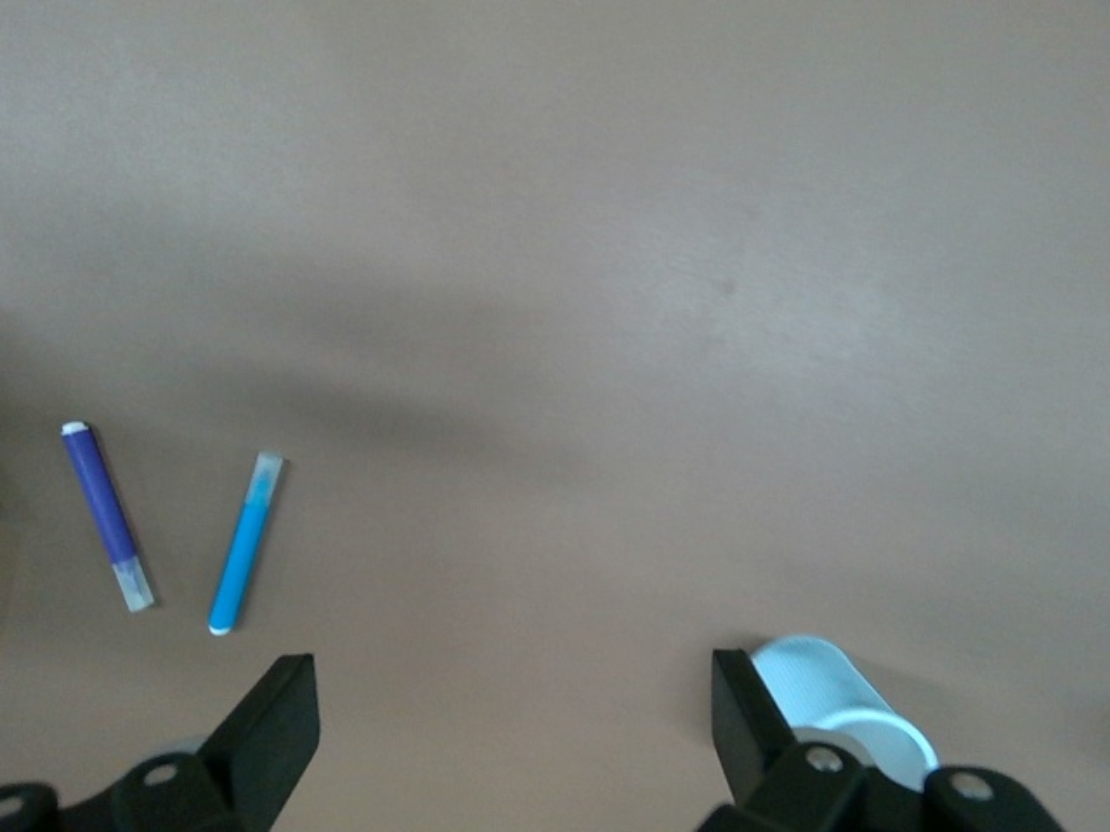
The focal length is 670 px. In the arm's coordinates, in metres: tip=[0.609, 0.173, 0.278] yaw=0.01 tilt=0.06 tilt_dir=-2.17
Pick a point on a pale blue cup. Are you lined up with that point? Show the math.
Pale blue cup: pixel (843, 701)
Spot straight below the gripper: (552, 440)
Gap right in the image ≈ 0.169 m
Gap up in the image ≈ -0.142 m
Image right, in the arm's axes = (cos(yaw), sin(yaw)) = (cos(0.01), sin(0.01)) = (1.000, 0.010)
Image up, in the arm's axes = (-sin(yaw), cos(yaw)) = (-0.010, 1.000)
Move = gap right × image right + gap up × image up = 0.169 × (1.000, 0.010) + (-0.142) × (-0.010, 1.000) = (0.170, -0.140) m
New position = tip + move = (0.609, 0.173) + (0.170, -0.140) = (0.779, 0.033) m
Distance to move = √(0.170² + (-0.140)²) = 0.220 m
Lined up (within 0.02 m)? 0.220 ≥ 0.02, so no
